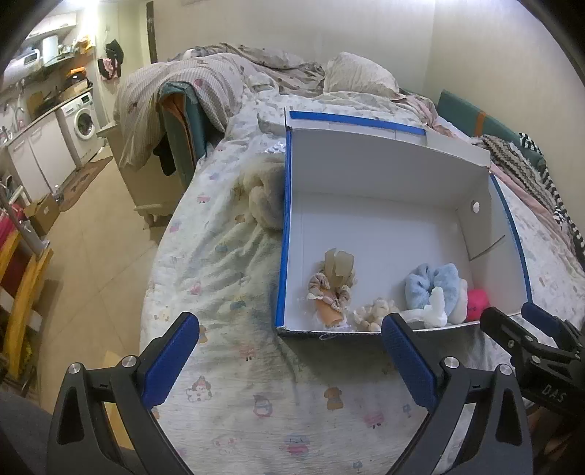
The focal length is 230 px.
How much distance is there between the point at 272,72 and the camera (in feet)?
3.50

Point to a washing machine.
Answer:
[82,121]

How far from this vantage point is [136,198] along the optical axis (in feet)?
2.82

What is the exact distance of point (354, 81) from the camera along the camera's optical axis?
2.954ft

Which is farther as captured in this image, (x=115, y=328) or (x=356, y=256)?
(x=115, y=328)

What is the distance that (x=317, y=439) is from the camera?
173 mm

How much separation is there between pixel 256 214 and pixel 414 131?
0.44m

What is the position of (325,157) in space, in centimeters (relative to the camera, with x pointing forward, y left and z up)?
(28.4, -4.8, 12.3)

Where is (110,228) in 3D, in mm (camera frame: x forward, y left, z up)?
(1020, 1060, 121)

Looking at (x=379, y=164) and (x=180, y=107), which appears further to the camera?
(x=180, y=107)

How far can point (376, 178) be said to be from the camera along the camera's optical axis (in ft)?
1.02

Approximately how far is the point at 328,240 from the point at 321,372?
17.9 cm

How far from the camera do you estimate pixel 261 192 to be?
33.0 centimetres

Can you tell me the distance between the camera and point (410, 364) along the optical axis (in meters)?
0.07

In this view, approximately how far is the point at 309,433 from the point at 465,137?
1.47m

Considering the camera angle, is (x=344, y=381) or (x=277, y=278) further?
(x=277, y=278)

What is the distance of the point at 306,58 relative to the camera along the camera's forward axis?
115.6 centimetres

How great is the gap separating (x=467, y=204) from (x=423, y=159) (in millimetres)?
158
